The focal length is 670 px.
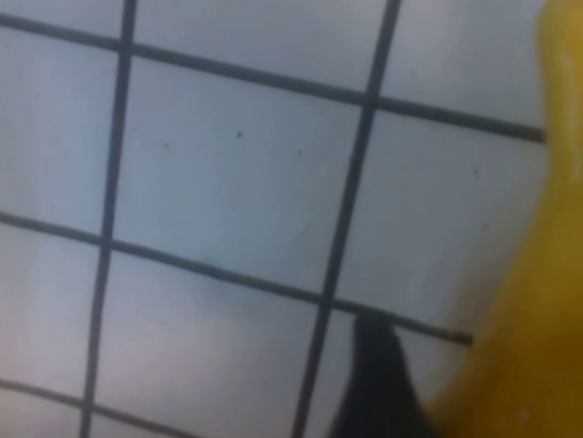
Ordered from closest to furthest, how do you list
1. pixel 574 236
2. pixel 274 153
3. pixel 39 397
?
1. pixel 574 236
2. pixel 274 153
3. pixel 39 397

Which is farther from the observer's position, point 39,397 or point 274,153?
point 39,397

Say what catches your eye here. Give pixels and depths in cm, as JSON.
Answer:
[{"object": "banana", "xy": [561, 296], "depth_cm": 13.9}]

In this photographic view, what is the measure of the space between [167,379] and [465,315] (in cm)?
8.2

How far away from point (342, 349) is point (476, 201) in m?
0.049

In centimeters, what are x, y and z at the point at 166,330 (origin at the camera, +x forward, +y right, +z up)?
(17.8, -3.3, -3.0)

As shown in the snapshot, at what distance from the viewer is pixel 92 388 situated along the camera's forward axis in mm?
187

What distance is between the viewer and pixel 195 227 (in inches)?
6.70

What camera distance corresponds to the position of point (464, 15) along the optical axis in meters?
0.144

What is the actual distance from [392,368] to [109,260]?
0.336 ft

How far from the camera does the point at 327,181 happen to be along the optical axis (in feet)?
0.522

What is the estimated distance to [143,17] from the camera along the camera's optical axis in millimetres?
161

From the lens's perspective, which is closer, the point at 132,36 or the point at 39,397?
the point at 132,36

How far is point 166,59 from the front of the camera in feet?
0.527

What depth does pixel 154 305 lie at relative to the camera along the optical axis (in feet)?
0.581

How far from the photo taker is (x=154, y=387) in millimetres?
183

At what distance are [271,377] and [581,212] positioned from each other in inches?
3.32

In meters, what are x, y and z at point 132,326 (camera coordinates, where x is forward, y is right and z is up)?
(0.180, -0.043, -0.029)
